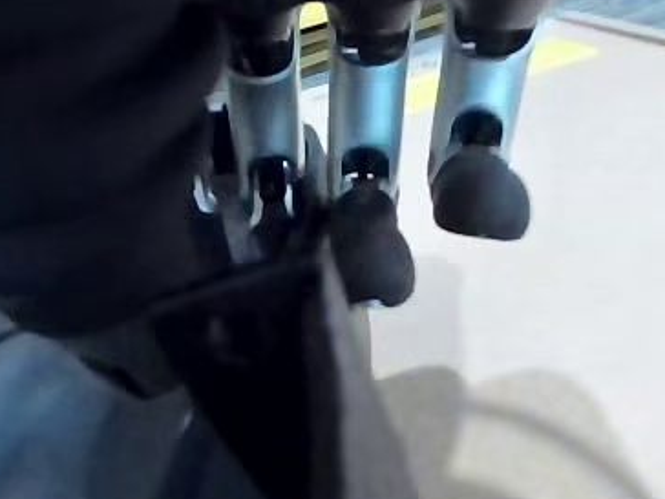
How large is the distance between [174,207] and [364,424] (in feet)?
0.142

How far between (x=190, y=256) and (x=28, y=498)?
0.088 m

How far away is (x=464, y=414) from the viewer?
0.132 metres

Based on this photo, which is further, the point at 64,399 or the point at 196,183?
the point at 64,399

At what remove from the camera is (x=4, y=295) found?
2.84 inches

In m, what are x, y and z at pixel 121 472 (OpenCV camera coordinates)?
(-0.049, 0.052, 0.129)

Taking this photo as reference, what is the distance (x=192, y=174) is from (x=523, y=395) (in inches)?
3.70

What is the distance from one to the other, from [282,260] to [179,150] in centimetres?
3.3

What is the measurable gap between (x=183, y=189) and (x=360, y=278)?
3.7cm

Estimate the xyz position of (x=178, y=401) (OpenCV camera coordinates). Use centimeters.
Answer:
(-3.8, 3.8, 13.9)

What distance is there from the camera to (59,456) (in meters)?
0.136

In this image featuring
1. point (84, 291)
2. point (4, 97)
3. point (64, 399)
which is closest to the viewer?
point (4, 97)

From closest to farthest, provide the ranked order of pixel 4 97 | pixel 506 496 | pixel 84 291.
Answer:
pixel 4 97
pixel 84 291
pixel 506 496

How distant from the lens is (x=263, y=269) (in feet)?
0.315

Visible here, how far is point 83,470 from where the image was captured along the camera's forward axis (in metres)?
0.132

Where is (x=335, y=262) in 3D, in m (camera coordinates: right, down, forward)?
(0.000, 0.002, 0.100)

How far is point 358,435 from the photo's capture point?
8.7 centimetres

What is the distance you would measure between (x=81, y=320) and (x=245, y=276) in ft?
0.086

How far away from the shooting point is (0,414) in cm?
14.7

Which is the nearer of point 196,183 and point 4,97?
point 4,97

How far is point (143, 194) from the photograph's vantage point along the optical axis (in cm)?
7.0

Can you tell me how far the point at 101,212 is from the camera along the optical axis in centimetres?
6.8
